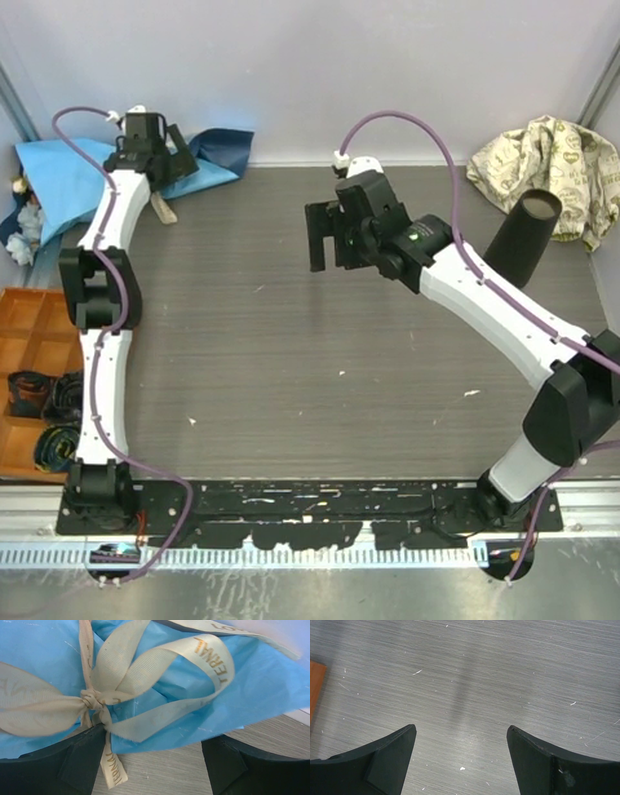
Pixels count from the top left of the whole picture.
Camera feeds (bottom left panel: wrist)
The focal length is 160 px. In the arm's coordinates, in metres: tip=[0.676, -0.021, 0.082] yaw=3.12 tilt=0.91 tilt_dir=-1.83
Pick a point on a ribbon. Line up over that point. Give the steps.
Ribbon: pixel (109, 693)
Going straight down, the gripper lands at: (152, 727)
Error right in the picture ~ -0.040 m
Error up in the picture ~ 0.028 m
Picture right, in the arm's axes = (cos(yaw), sin(yaw)) = (cos(3.12), sin(3.12)) = (-1.000, 0.022)
Picture up, in the arm's axes = (-sin(yaw), cos(yaw)) = (-0.022, -1.000)
Move = error right * picture right + error up * picture up = -0.040 * (-1.000, 0.022) + 0.028 * (-0.022, -1.000) = (0.039, -0.029) m
Target = tip + move = (0.676, -0.021) + (0.039, -0.029) = (0.715, -0.050) m
Length of the move = sqrt(0.039**2 + (-0.029)**2) = 0.049 m
Already lined up (within 0.02 m)? 0.049 >= 0.02, so no
